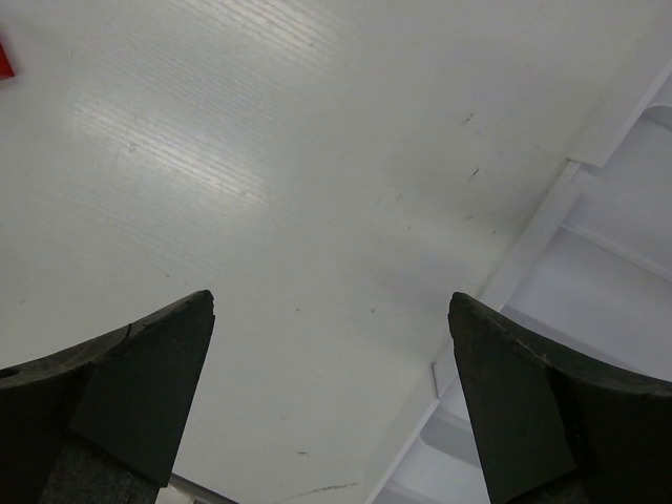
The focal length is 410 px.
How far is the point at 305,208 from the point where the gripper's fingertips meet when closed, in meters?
0.155

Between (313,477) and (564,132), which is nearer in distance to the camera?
(564,132)

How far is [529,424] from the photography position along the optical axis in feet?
0.277

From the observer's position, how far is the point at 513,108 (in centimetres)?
25.9

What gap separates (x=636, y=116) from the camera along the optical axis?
0.717ft

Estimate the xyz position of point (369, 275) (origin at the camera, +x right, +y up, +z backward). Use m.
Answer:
(0.018, -0.019, -0.306)

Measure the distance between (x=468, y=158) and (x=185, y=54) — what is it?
0.200m

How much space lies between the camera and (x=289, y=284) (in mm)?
315

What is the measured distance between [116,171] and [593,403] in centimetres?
32.6

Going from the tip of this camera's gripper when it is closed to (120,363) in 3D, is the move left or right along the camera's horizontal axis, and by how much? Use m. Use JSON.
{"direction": "left", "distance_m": 0.043}

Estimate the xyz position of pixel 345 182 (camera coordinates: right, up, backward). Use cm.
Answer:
(0.1, 4.7, -28.6)

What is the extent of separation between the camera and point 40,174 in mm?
309

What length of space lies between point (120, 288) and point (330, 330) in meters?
0.174

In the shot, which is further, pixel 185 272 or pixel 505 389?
pixel 185 272

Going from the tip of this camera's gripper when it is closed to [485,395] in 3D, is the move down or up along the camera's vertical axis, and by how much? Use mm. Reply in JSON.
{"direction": "down", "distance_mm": 21}

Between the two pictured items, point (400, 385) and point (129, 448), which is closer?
point (129, 448)

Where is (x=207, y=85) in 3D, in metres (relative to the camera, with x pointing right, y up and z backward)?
(-0.092, 0.110, -0.275)

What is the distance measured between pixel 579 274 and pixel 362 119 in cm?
18.3

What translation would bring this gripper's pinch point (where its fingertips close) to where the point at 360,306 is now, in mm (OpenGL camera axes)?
(18, -24, -166)

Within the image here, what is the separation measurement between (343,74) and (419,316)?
17.9 cm

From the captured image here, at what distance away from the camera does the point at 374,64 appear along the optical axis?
0.260 meters

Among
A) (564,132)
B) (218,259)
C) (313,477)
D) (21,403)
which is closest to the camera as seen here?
(21,403)

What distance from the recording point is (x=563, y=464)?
72 mm

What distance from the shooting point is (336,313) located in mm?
319

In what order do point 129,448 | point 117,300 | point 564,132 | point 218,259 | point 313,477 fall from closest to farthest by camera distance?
point 129,448 < point 564,132 < point 218,259 < point 117,300 < point 313,477

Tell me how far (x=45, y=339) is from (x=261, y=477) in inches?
9.04

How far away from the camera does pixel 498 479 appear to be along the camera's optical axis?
10.3cm
